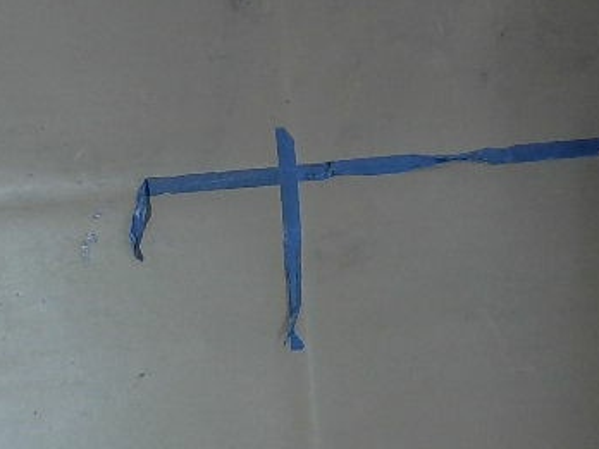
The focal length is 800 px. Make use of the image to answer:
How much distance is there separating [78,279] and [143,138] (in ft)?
0.297

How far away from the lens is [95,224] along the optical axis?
17.86 inches

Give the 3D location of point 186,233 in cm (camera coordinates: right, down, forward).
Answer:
(-6.5, 0.5, 45.8)

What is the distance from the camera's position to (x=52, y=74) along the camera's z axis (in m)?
0.445

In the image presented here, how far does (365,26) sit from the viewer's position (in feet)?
1.495

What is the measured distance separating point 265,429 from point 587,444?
0.188m

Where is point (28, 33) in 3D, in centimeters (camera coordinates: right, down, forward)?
(-15.3, -10.8, 44.2)

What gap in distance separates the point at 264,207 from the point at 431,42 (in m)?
0.131

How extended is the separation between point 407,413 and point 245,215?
0.150m

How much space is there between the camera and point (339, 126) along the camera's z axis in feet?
1.507

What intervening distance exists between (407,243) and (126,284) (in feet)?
0.537

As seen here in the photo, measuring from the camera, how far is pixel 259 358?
467 millimetres

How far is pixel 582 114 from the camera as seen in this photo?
46.8 cm

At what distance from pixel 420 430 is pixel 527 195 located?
0.149 metres

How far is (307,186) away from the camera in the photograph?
1.512ft

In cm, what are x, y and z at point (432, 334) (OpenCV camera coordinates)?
(7.7, 6.4, 47.3)

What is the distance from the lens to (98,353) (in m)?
0.460

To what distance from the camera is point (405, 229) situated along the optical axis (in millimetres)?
467
